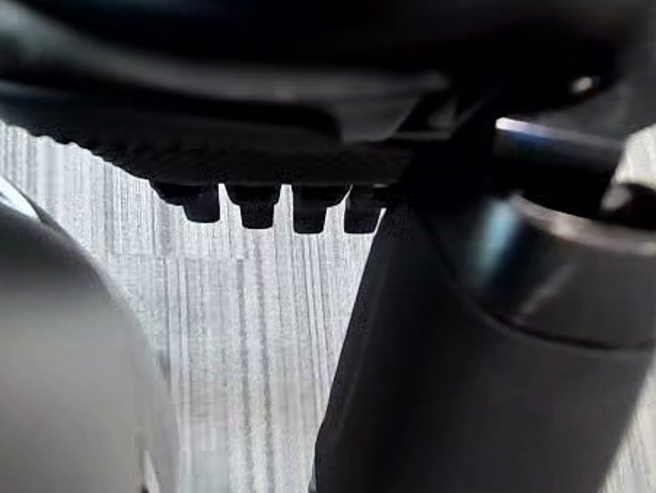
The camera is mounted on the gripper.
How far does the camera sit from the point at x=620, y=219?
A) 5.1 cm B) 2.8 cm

A)

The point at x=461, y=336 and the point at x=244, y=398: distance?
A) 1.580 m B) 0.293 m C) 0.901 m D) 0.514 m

D)

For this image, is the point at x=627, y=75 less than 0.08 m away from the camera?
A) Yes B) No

A)

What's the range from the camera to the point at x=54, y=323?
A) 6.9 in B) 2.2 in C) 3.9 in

C)

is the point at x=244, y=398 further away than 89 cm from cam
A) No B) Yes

A)

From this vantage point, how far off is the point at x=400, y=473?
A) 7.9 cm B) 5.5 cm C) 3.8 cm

B)

